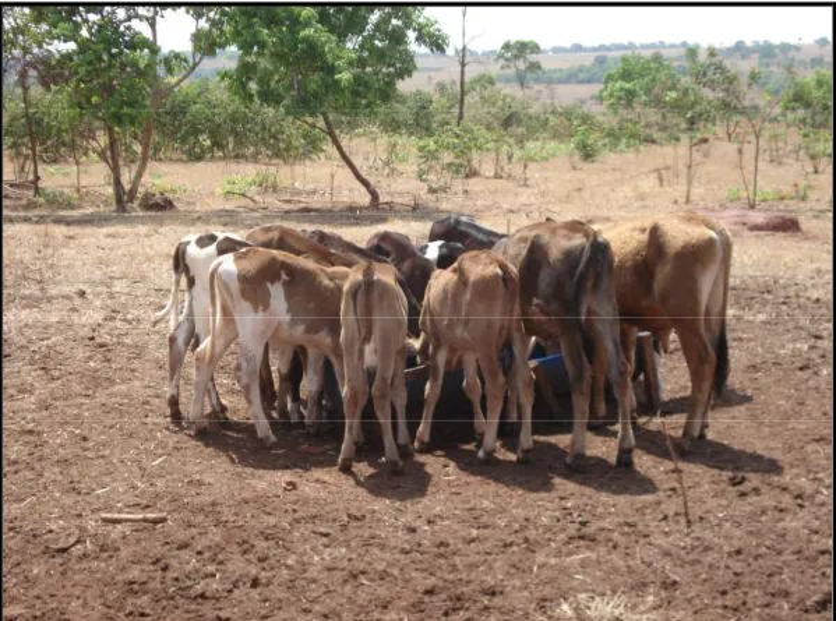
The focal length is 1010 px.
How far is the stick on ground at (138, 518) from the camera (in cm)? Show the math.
Endpoints: (99, 518), (167, 518)
Real size ≈ 34.2 cm
Size in pixels = 167 - 99 = 68 px
Distance = focal length * real size / size in pixels = 1010 * 34.2 / 68 = 508.0 cm
